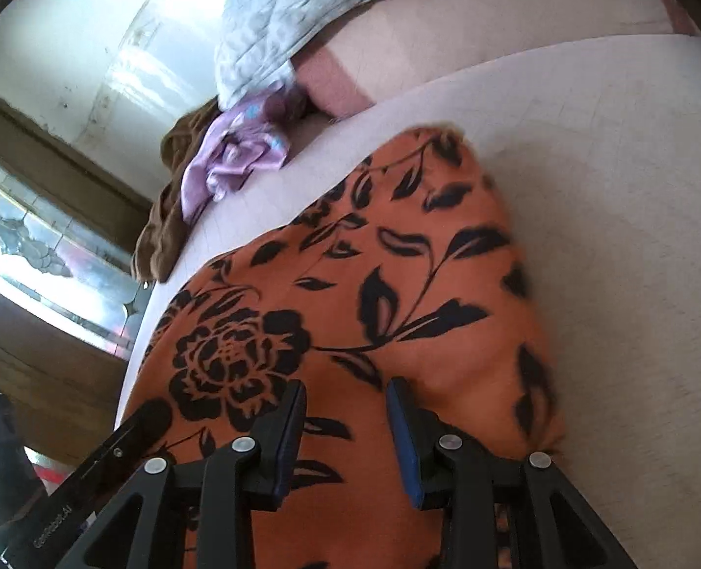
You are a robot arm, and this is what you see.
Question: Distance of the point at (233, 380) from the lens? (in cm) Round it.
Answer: 14 cm

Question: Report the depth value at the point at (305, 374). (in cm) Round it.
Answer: 13 cm

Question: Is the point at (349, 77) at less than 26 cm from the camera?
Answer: no

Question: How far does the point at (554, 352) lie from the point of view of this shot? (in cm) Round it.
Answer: 13 cm

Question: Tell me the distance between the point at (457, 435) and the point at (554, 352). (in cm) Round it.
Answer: 9 cm

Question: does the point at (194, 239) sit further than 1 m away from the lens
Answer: no

